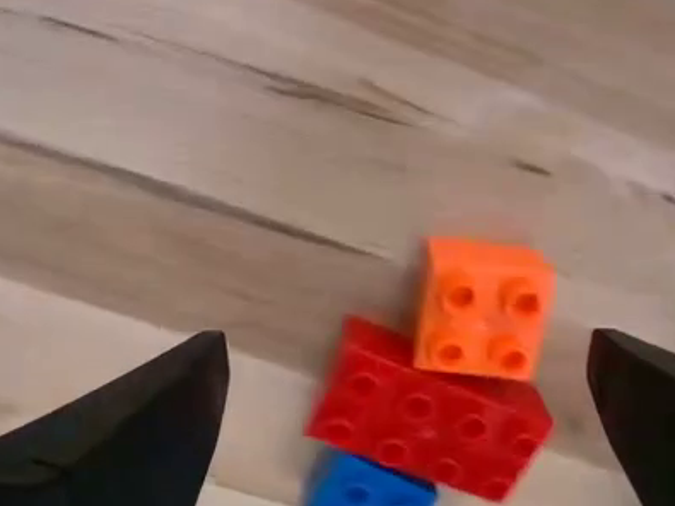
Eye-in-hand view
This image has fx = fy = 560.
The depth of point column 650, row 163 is 5.8 in.
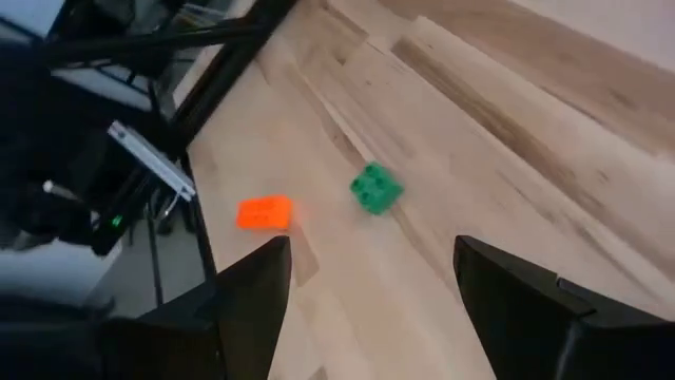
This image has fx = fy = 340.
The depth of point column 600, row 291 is 7.4 in.
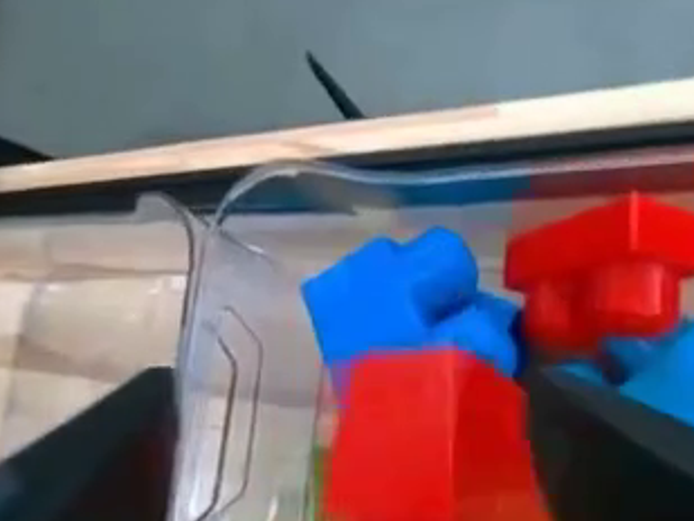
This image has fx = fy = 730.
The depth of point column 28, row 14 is 86.4 in.
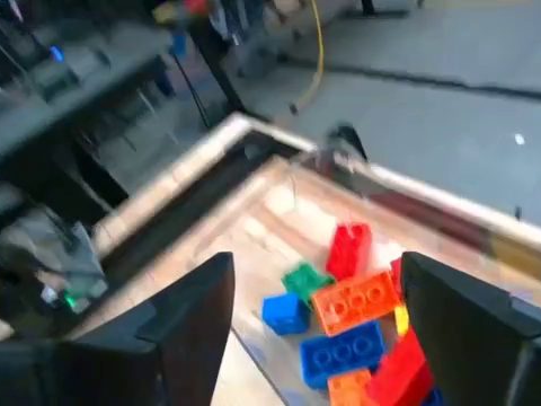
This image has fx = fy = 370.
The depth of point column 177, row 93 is 135.9 in.
